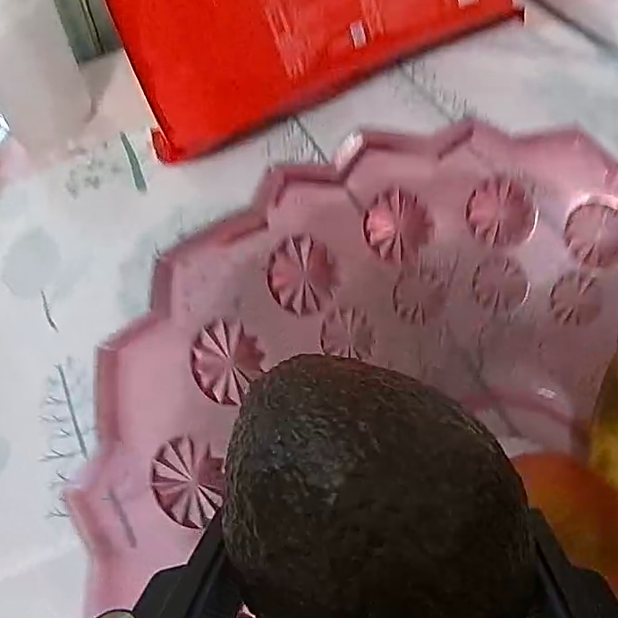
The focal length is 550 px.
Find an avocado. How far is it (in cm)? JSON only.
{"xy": [376, 527], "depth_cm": 7.8}
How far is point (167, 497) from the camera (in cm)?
15.5
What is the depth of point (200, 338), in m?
0.177
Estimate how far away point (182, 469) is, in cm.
16.2
